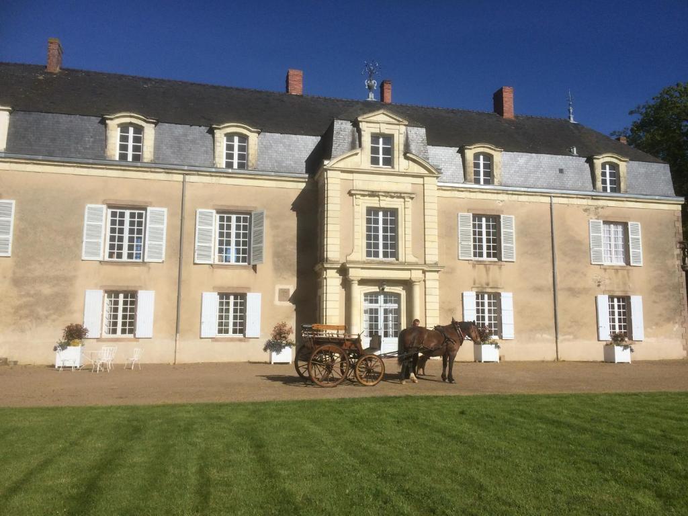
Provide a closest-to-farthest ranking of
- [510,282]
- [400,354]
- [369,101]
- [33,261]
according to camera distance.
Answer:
[400,354]
[33,261]
[510,282]
[369,101]

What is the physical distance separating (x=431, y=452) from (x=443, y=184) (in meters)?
13.4

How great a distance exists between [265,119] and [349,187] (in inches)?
162

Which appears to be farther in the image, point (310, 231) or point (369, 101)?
point (369, 101)

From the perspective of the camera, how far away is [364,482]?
15.8 feet

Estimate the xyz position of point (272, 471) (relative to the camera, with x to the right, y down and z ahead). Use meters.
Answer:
(-0.63, 1.87, 5.13)

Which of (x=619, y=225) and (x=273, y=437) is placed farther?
(x=619, y=225)

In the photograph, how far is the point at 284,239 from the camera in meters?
17.3

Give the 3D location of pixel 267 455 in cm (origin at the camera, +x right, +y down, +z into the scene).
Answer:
(-74, 191, 565)

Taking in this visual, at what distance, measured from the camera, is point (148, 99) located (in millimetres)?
18609

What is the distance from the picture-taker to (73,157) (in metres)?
16.1

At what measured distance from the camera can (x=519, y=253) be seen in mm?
18688

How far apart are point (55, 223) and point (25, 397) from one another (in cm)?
769

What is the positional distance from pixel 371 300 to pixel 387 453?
438 inches

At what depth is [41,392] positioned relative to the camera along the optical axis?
33.2ft

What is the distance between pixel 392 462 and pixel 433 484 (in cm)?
71

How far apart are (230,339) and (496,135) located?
1155 cm

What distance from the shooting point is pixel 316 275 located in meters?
17.2

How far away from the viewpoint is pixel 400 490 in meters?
4.63

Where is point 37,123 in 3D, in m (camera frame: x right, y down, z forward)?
(-8.54, -3.74, 16.33)

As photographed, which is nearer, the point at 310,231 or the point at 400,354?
the point at 400,354

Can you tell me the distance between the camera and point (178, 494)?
4.50 m

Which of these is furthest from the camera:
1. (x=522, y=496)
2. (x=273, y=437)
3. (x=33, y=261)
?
(x=33, y=261)
